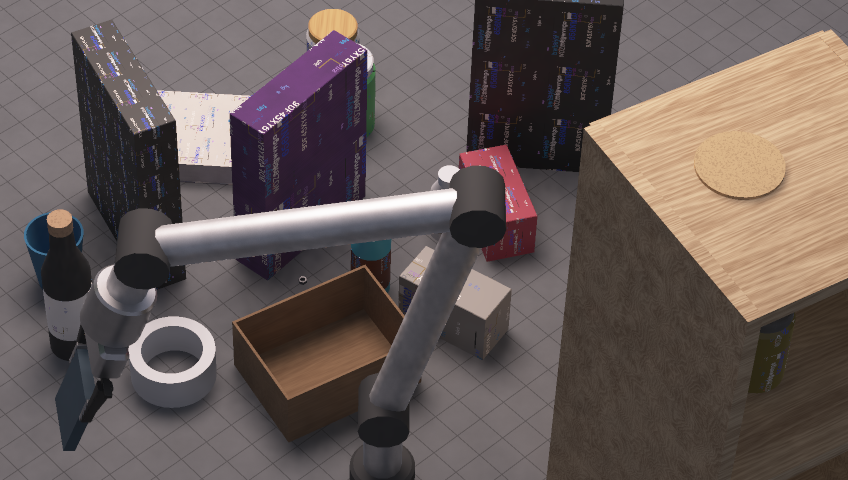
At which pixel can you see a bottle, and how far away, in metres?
(64, 284), 3.013 metres

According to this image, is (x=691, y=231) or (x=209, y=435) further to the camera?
(x=209, y=435)

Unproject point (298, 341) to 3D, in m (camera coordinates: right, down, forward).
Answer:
(-0.158, 0.128, 3.146)

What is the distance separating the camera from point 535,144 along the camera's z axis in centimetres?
332.5

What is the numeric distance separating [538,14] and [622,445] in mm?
648

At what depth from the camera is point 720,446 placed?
253.9cm

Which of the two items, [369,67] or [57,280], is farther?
[369,67]

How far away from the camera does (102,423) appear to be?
305.5cm

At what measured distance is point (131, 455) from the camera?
3024 millimetres

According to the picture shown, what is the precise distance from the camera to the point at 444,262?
268.5cm

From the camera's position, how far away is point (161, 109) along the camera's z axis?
300.8cm

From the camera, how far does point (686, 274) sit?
8.090 feet

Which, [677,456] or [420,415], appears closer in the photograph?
[677,456]

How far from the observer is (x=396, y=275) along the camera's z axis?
3228 millimetres

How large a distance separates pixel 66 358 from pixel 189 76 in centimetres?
52.3

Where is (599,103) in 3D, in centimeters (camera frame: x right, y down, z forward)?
(22.9, -17.8, 326.0)

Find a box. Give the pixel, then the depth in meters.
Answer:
(125, 132), 3.012 meters

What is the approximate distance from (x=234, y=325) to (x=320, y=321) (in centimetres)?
13.9

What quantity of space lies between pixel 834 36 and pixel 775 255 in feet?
1.068
